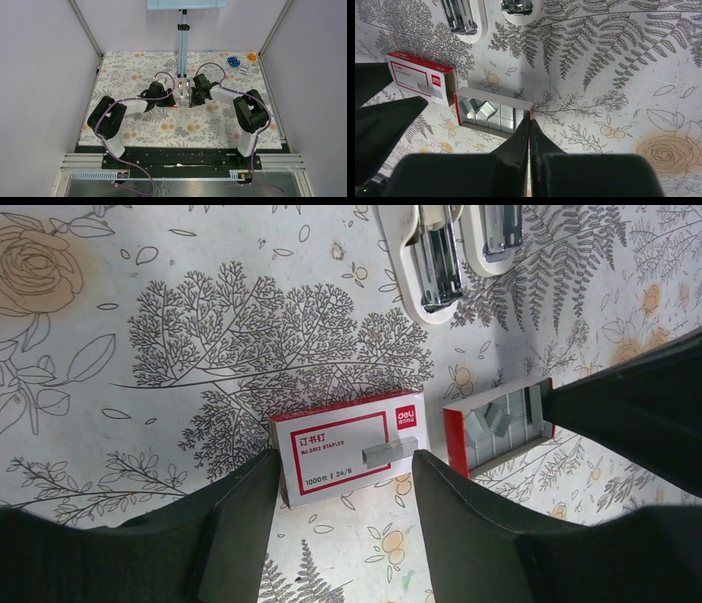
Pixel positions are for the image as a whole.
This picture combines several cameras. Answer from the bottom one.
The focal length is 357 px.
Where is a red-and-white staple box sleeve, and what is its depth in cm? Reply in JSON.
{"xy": [348, 450], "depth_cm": 15.0}
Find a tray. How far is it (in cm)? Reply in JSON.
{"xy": [496, 424], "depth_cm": 18.4}
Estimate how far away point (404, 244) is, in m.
0.153
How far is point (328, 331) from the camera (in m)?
0.156
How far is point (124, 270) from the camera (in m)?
0.121
